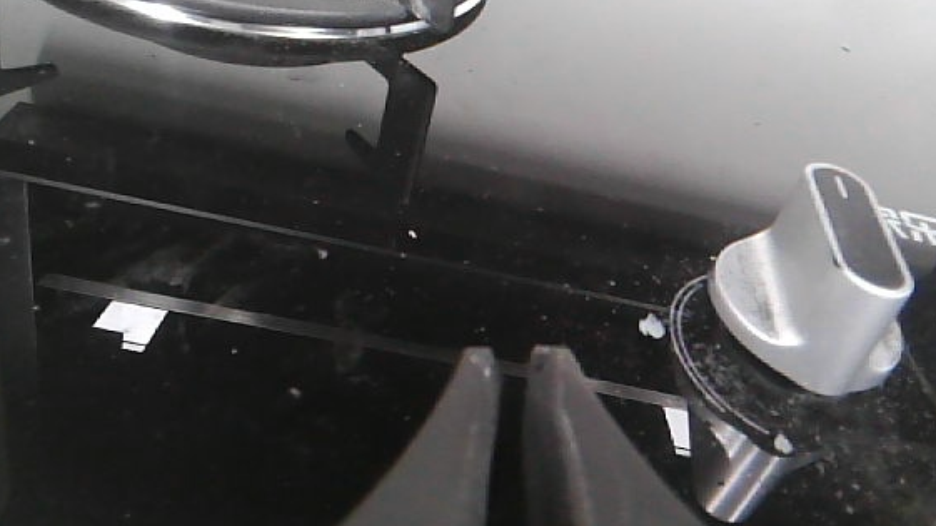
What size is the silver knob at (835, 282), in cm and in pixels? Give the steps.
Real span ≈ 3.7 cm
Opposite edges: (761, 357), (887, 231)
Apparent span = √((887 − 761)² + (357 − 231)²) = 178 px
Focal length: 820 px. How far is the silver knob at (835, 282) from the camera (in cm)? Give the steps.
Distance = focal length × real span / apparent span = 820 × 3.7 / 178 = 17.0 cm
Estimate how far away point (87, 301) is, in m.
0.155
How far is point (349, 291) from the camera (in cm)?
17.4
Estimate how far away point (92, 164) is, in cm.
18.6
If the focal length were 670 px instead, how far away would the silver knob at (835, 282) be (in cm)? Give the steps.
Distance = focal length × real span / apparent span = 670 × 3.7 / 178 = 13.9 cm
